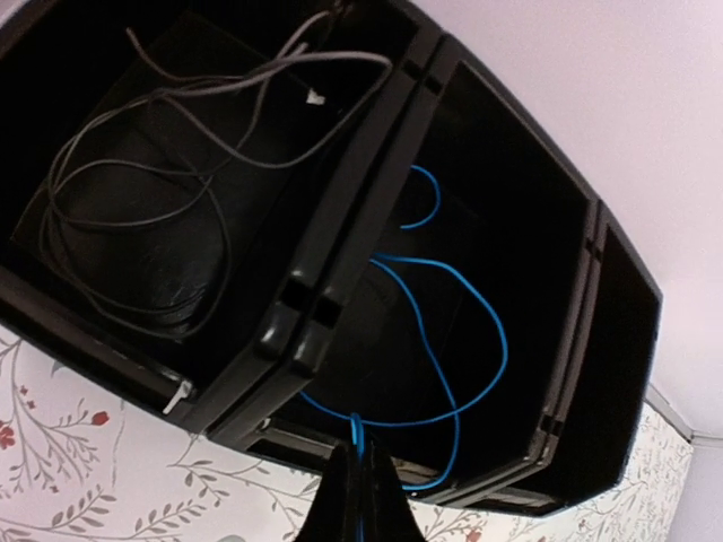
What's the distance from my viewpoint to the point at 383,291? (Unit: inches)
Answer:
I'd estimate 7.8 inches.
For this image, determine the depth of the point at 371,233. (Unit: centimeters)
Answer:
Roughly 10.8 centimeters from the viewpoint.
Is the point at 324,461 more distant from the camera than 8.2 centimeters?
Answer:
Yep.
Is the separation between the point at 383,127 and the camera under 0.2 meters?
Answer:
Yep.
